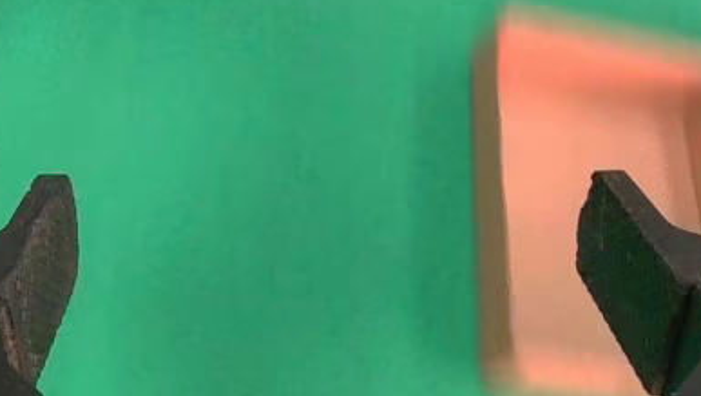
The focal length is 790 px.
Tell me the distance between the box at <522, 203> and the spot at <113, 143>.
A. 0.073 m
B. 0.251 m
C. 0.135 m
B

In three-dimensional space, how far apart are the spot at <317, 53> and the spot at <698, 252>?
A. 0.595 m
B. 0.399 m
B

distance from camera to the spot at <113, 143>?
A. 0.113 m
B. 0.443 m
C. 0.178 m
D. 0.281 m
B

